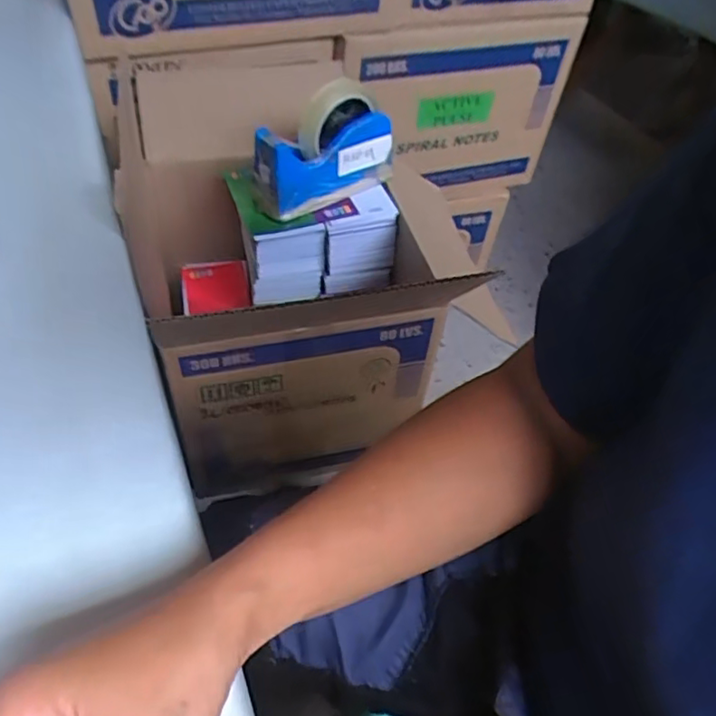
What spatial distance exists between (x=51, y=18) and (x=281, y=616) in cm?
73.0

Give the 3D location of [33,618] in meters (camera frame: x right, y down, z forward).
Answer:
(-0.147, 0.118, 0.277)

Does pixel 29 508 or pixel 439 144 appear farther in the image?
pixel 439 144

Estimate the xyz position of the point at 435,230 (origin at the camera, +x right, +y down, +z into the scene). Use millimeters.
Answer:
(144, -237, 1159)

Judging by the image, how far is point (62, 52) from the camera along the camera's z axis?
0.74 metres

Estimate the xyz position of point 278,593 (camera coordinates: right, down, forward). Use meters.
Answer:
(-0.033, 0.097, 0.255)

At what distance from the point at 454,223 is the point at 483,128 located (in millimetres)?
182

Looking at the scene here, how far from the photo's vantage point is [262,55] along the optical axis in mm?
814

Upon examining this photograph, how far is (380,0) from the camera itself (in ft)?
2.76

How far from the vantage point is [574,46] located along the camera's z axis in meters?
1.00

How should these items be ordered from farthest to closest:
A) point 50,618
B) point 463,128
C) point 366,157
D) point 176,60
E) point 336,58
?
point 463,128
point 336,58
point 176,60
point 366,157
point 50,618

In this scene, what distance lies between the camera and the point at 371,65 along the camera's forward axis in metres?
0.90

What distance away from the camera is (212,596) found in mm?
241

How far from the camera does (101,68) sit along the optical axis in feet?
2.48

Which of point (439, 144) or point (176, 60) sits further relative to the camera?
point (439, 144)

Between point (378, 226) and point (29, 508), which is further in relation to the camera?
point (378, 226)

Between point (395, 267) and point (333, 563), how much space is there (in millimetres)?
536

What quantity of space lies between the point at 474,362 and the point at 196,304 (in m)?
0.90

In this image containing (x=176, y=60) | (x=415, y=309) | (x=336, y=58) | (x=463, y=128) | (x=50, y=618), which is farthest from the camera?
(x=463, y=128)

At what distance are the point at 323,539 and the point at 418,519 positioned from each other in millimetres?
50

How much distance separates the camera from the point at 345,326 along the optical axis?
593 mm

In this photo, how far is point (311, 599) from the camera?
0.27 m

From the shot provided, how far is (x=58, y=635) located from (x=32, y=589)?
0.03 meters
